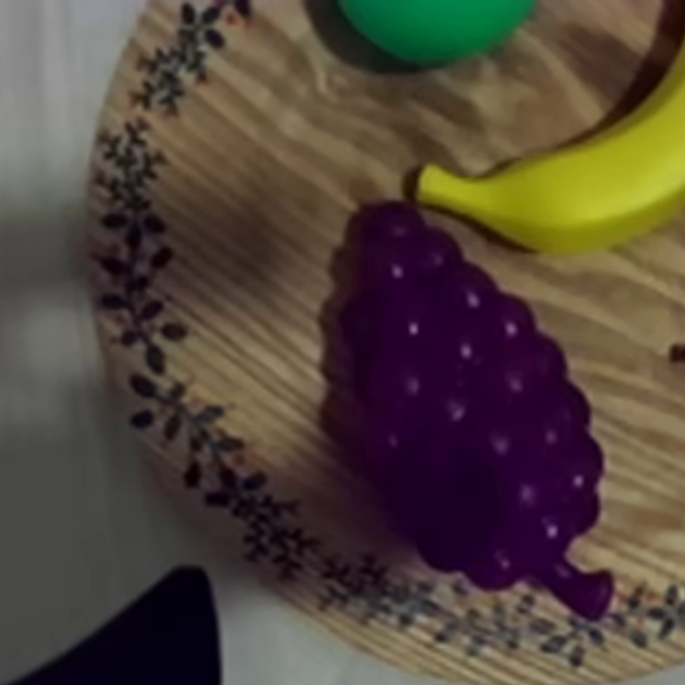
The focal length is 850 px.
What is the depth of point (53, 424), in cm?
26.1
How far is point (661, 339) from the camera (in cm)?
29.7
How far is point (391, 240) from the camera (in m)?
0.250
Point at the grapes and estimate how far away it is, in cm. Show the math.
Position in the image: (475, 416)
Opposite edges: (373, 491), (563, 354)
Size in the image = sqrt((563 - 373)^2 + (491 - 354)^2) = 234 px
Physical size: about 6.8 cm
Distance from the camera = focal length * physical size / size in the image = 850 * 6.8 / 234 = 24.7 cm
